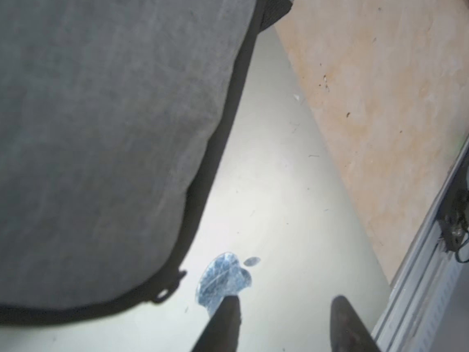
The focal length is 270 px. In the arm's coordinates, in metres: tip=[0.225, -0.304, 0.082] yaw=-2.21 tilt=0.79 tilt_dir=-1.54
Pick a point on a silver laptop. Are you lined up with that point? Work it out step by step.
Silver laptop: at (257, 207)
Going straight down, the gripper lands at: (208, 250)
Error right in the image ≈ 0.031 m
Error up in the image ≈ 0.015 m
Image right, in the arm's axes = (cos(yaw), sin(yaw)) = (cos(-2.21), sin(-2.21)) = (-0.597, -0.803)
Image up, in the arm's axes = (-sin(yaw), cos(yaw)) = (0.803, -0.597)
Move = error right * image right + error up * image up = 0.031 * (-0.597, -0.803) + 0.015 * (0.803, -0.597) = (-0.006, -0.034) m
New position = tip + move = (0.225, -0.304) + (-0.006, -0.034) = (0.219, -0.338) m
Distance to move = sqrt((-0.006)^2 + (-0.034)^2) = 0.035 m
Lined up (within 0.02 m)? 0.035 >= 0.02, so no
